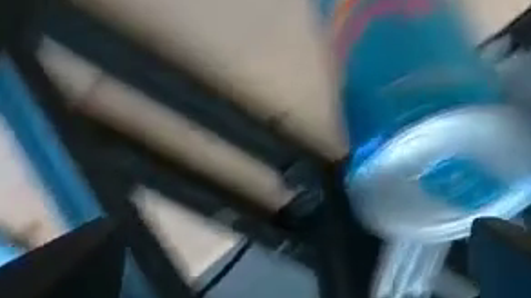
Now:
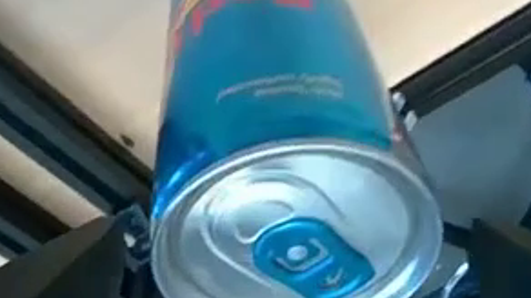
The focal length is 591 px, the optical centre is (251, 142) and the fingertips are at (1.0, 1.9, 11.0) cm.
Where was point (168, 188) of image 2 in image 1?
[362, 155]
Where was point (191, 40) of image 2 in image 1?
[352, 52]
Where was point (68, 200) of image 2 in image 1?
[238, 170]
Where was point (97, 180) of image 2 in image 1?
[265, 152]
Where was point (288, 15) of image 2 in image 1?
[417, 20]
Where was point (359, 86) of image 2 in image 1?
[477, 65]
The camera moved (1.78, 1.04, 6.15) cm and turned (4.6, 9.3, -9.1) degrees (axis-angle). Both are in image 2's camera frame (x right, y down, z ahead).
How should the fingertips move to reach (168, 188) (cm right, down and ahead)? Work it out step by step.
Same point in image 1: (362, 155)
Lens distortion: small
Corrected for the turn = (362, 155) rotated by (-4.6, -9.3, 9.1) degrees = (258, 212)
Disparity in x = 258 - 168 = 90 px
Pixels from centre = 258 - 251 = 7 px
Depth = (focal length × move right - pixels from centre × move ahead) / disparity = (591 × 1.78 - 7 × 6.15) / 90 = (1051.98 - 43.05) / 90 = 1008.93 / 90 = 11.2 cm
Right of the camera = (x - centre x) × depth / focal length = (168 - 251) × 11.2 / 591 = -1.6 cm
Down from the camera = (y - centre y) × depth / focal length = (188 - 142) × 11.2 / 591 = 0.9 cm
Offset = (right, down, depth) - fingertips = (-1.6, 0.9, 11.2) - (1.0, 1.9, 11.0) = (-2.6, -1.0, 0.2) cm
If I closed now, would that point be between the fingertips? maybe
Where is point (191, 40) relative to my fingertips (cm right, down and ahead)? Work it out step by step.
Same point in image 1: (352, 52)
Lens distortion: small
Corrected for the turn = (352, 52) rotated by (-4.6, -9.3, 9.1) degrees = (264, 110)
Disparity in x = 264 - 191 = 73 px
Pixels from centre = 264 - 251 = 13 px
Depth = (focal length × move right - pixels from centre × move ahead) / disparity = (591 × 1.78 - 13 × 6.15) / 73 = (1051.98 - 79.95) / 73 = 972.03 / 73 = 13.3 cm
Right of the camera = (x - centre x) × depth / focal length = (191 - 251) × 13.3 / 591 = -1.4 cm
Down from the camera = (y - centre y) × depth / focal length = (40 - 142) × 13.3 / 591 = -2.3 cm
Offset = (right, down, depth) - fingertips = (-1.4, -2.3, 13.3) - (1.0, 1.9, 11.0) = (-2.4, -4.2, 2.3) cm
If I closed now, would that point be between the fingertips? no
